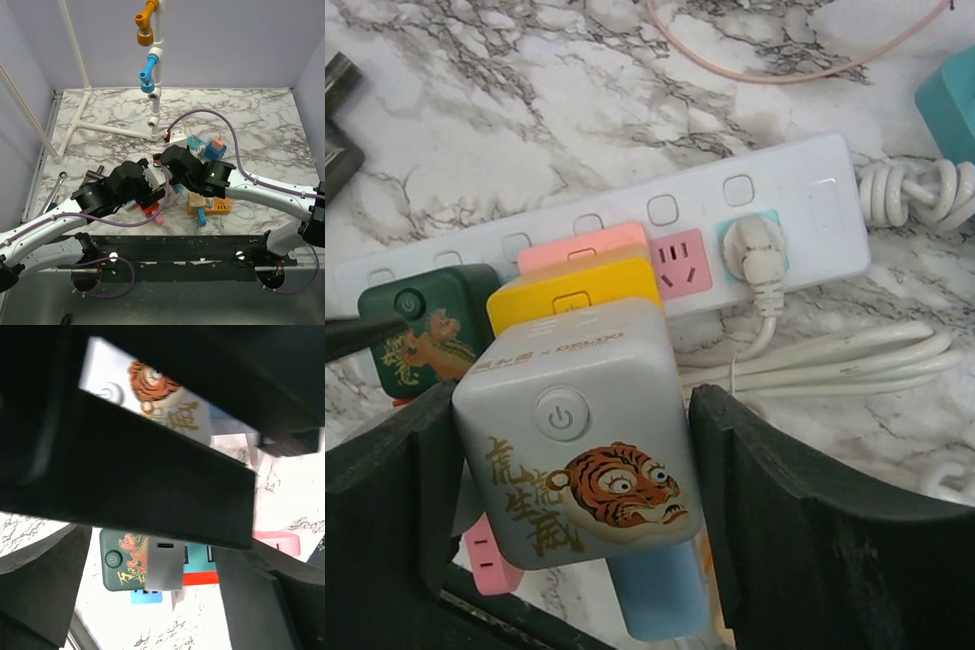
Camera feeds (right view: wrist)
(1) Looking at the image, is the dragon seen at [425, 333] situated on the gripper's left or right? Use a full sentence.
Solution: Relative to the gripper, the dragon seen at [425, 333] is on the left.
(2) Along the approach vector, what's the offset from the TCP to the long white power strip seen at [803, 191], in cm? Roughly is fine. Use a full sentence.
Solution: The forward distance from the fingertips along the gripper's pointing direction to the long white power strip seen at [803, 191] is 16 centimetres.
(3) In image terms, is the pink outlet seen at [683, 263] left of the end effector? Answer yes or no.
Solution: no
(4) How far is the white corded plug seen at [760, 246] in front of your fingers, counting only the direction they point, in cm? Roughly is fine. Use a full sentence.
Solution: Depth-wise, along the approach, the white corded plug seen at [760, 246] lies in front of the fingers by 12 centimetres.
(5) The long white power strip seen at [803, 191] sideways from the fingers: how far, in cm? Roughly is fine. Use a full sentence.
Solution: Lining my fingers up with the long white power strip seen at [803, 191] takes a sideways move of 11 centimetres right.
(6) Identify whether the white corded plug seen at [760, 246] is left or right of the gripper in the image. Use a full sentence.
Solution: From the hand's current position, the white corded plug seen at [760, 246] is to the right.
